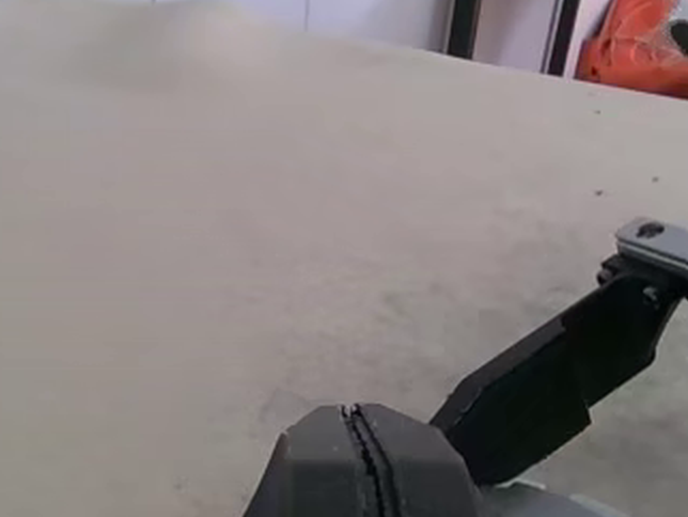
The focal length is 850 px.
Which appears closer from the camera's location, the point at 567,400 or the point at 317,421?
the point at 317,421

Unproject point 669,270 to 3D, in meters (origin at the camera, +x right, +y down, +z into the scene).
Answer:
(0.065, 0.003, 0.174)

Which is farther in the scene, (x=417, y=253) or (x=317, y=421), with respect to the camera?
(x=417, y=253)

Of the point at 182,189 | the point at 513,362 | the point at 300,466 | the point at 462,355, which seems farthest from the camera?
the point at 182,189

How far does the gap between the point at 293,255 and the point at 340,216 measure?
0.144 ft

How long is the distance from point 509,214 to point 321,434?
11.42 inches

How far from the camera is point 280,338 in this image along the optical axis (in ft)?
0.826

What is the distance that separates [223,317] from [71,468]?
81 millimetres

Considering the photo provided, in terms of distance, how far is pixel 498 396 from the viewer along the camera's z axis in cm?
17.0

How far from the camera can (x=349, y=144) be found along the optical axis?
425 mm

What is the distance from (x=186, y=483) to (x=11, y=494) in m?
0.039

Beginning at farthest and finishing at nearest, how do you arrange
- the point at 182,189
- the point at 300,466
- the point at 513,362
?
the point at 182,189 > the point at 513,362 > the point at 300,466

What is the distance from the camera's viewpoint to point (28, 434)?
197mm

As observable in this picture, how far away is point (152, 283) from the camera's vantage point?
0.899 feet

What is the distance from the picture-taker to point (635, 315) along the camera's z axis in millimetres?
182

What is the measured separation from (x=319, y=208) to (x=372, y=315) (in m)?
0.088

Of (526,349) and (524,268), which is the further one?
(524,268)

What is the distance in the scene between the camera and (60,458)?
19.0cm

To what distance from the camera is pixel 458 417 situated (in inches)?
6.57

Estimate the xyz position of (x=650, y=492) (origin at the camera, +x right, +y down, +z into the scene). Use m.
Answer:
(0.072, 0.055, 0.198)

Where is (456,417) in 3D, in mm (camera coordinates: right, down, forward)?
(22, 32, 167)

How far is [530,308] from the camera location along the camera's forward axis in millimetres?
287

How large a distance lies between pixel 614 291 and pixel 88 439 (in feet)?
0.409
